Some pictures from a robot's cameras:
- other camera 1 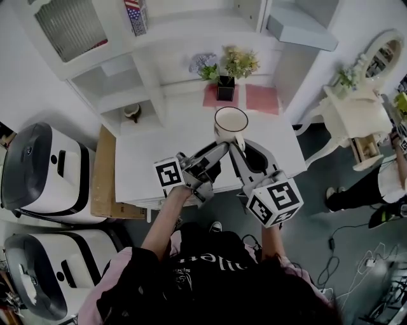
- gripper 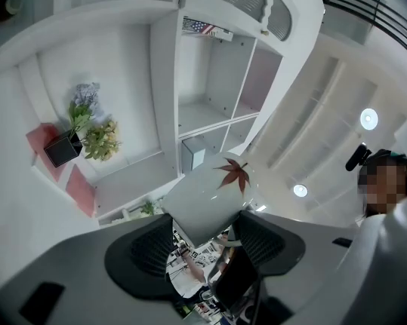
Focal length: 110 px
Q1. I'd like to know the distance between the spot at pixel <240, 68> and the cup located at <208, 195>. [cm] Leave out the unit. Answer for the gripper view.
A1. 56.6

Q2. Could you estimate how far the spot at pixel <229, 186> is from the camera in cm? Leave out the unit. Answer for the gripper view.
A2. 8.9

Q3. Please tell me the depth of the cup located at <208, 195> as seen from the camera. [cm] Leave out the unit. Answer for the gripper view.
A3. 8.5

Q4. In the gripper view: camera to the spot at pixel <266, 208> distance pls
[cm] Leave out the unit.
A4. 588.2

